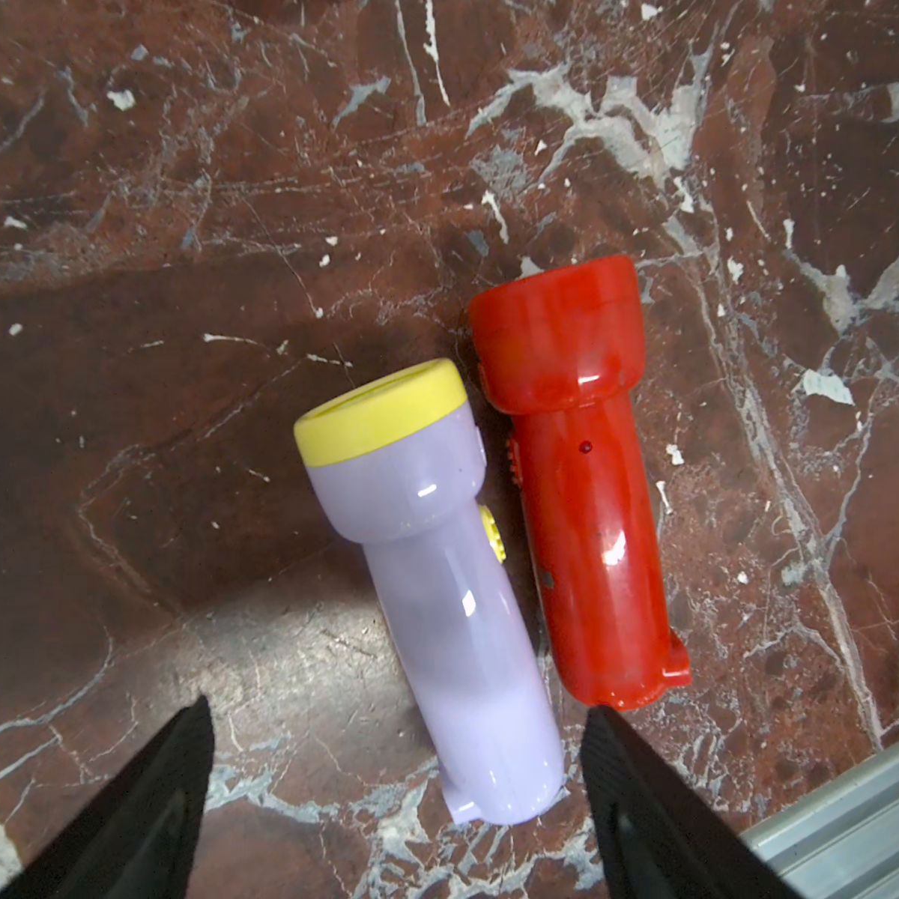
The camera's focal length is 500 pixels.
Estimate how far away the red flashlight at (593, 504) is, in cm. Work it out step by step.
Physical size ≈ 11.9 cm
Endpoints: (549, 272), (633, 707)
Size in pixels = √((633 - 549)² + (707 - 272)²) = 443 px
Depth = focal length × physical size / size in pixels = 500 × 11.9 / 443 = 13.4 cm
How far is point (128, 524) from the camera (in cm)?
14.3
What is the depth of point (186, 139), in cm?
14.0
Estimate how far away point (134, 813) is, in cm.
6.9
